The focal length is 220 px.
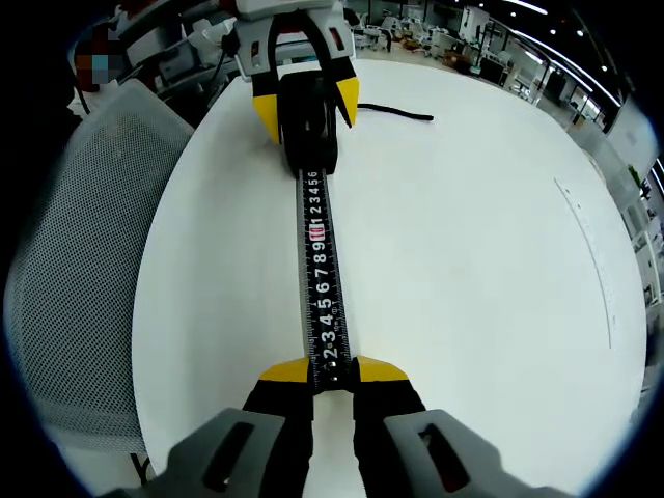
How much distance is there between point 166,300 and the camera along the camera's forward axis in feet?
0.47

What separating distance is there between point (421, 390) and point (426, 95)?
1.367 ft

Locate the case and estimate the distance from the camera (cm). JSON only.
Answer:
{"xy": [308, 112], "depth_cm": 13.9}

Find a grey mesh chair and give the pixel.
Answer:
(82, 260)

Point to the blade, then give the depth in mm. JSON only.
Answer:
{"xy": [319, 280], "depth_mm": 137}

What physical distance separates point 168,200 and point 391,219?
23.5cm

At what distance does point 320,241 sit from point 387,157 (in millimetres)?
122

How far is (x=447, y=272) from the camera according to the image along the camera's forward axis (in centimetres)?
15.0

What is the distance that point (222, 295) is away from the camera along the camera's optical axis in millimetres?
145

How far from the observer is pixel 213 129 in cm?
24.7

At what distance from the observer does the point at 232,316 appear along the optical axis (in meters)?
0.14

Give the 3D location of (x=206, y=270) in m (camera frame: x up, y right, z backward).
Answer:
(-0.011, -0.102, -0.153)

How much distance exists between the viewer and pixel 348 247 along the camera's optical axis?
0.523ft

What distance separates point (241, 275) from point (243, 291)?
1.2 centimetres

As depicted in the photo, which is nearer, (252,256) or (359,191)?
(252,256)

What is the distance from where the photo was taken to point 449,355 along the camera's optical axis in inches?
4.92

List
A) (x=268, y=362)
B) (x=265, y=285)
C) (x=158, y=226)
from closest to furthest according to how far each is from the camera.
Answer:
(x=268, y=362), (x=265, y=285), (x=158, y=226)

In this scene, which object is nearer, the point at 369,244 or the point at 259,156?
the point at 369,244

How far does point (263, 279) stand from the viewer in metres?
0.15

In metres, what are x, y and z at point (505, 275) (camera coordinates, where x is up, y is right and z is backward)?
(-0.016, 0.147, -0.147)
